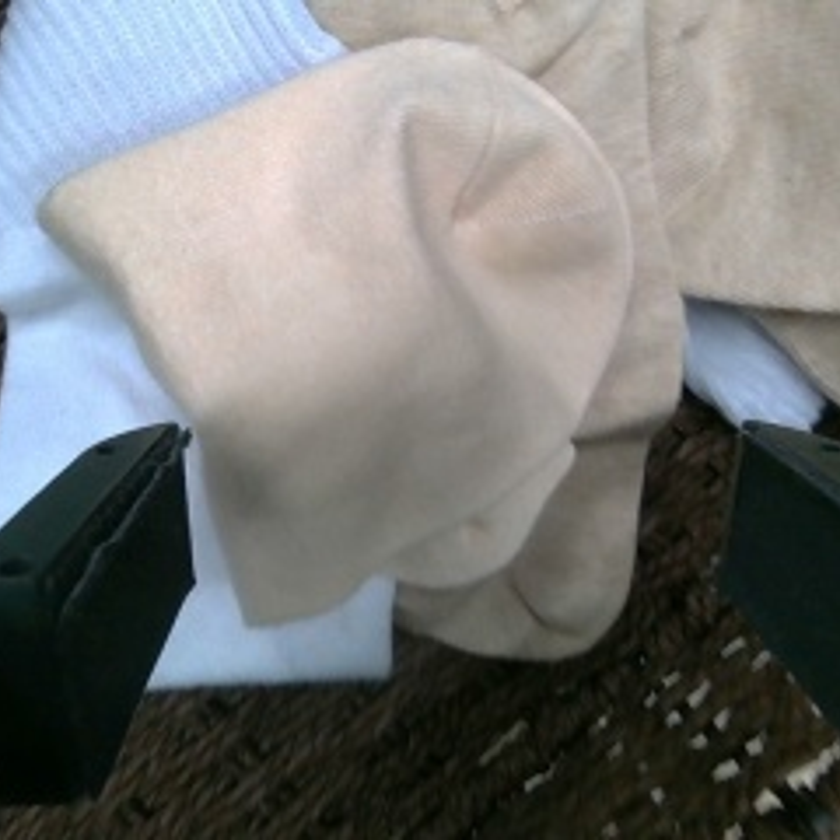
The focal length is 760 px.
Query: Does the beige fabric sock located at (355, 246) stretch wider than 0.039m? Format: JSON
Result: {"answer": true}
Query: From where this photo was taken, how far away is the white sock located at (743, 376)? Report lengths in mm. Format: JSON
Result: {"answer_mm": 163}
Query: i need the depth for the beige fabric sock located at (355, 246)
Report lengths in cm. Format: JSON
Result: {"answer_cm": 11.6}
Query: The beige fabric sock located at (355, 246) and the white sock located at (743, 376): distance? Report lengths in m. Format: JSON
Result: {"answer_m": 0.095}
